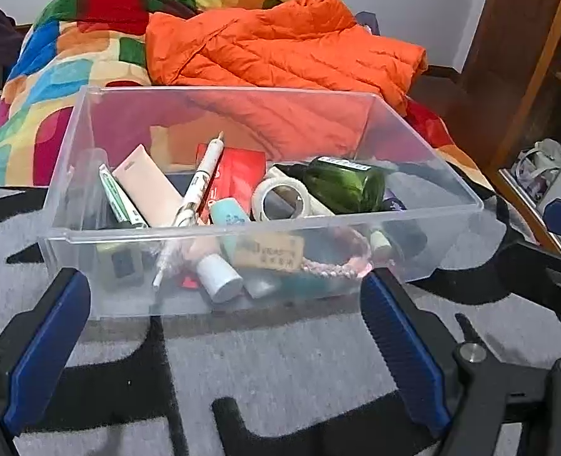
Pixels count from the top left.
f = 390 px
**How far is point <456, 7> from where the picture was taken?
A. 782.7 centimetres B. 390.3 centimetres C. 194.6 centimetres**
C. 194.6 centimetres

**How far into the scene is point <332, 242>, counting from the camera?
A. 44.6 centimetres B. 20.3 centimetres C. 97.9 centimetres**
B. 20.3 centimetres

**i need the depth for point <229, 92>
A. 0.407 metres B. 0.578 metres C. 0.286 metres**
C. 0.286 metres

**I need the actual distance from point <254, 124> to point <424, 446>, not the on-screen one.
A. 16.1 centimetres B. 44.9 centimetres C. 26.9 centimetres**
C. 26.9 centimetres

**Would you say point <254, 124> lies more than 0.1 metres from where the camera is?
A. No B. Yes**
B. Yes

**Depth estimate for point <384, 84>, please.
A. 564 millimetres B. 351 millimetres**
A. 564 millimetres

